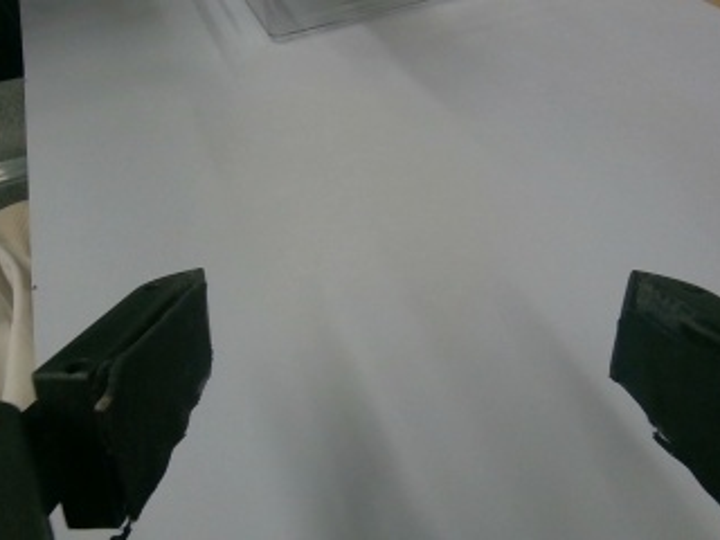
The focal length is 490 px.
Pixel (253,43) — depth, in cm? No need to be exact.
36 centimeters.
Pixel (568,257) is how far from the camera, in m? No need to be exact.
Roughly 0.23 meters.
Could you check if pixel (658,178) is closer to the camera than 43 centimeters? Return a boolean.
true
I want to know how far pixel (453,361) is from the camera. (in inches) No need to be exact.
Roughly 8 inches from the viewpoint.
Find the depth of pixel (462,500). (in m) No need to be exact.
Depth: 0.17 meters.
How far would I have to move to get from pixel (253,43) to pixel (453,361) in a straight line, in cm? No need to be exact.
roughly 29 centimeters
